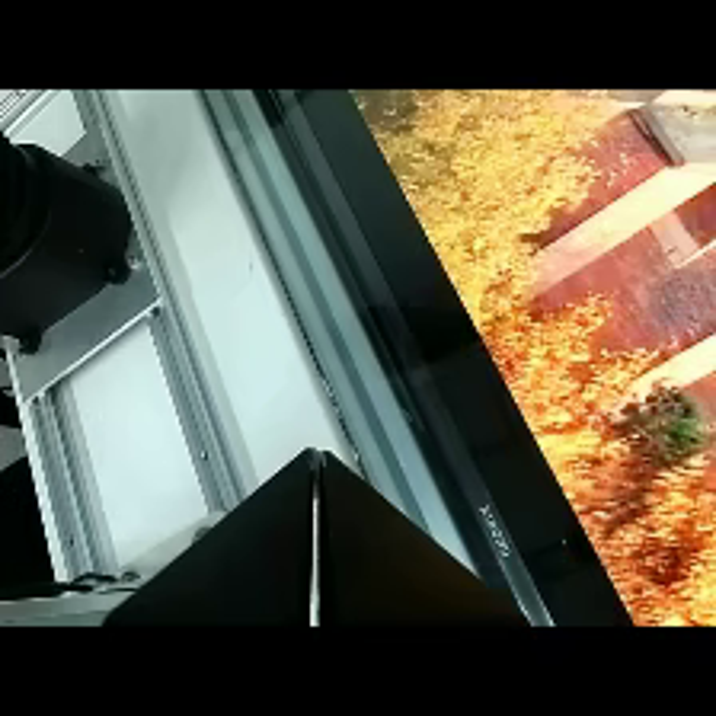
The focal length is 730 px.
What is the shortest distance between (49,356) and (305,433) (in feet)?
0.750

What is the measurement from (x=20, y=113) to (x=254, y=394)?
1.375ft

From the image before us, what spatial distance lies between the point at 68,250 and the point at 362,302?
206mm

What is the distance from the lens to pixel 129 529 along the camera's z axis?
484mm

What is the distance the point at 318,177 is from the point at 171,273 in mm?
126

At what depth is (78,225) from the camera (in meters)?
0.490

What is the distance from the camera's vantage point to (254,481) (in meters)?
0.438

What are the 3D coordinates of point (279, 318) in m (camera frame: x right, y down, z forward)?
(-0.019, -0.048, 0.451)

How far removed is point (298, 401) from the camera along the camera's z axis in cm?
43.1

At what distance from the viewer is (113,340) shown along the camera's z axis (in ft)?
1.748

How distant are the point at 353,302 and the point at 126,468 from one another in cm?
19.5

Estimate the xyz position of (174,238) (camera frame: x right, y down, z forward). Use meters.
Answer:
(-0.099, -0.114, 0.529)

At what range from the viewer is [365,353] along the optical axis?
0.418m

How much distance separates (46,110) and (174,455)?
38.0cm

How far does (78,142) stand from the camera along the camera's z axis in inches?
24.49

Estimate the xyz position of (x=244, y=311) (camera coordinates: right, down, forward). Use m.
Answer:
(-0.043, -0.054, 0.469)

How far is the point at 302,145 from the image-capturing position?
0.485m

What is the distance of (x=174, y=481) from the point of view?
0.472 meters
